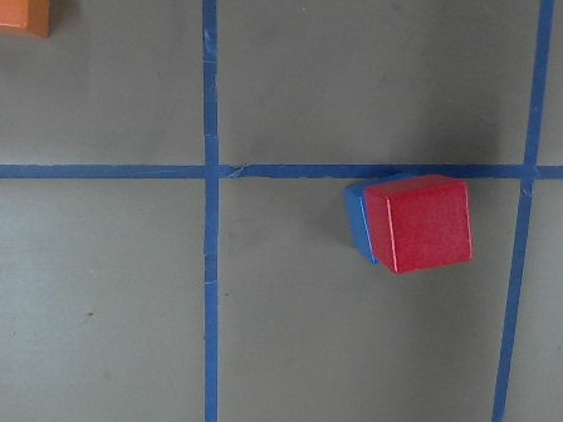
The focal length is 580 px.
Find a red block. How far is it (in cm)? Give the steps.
Position in the image: (420, 229)
Endpoints: (369, 231), (467, 215)
Size in the image = √((467 - 369)² + (231 - 215)²) = 99 px
Actual size ≈ 6.0 cm
Depth = focal length × actual size / size in the image = 580 × 6.0 / 99 = 35.2 cm
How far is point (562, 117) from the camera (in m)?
0.429
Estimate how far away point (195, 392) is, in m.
0.470
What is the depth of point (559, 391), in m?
0.480
